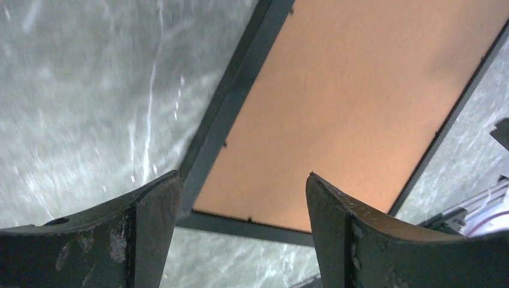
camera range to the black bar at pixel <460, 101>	38cm
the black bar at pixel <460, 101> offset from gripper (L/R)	31cm right
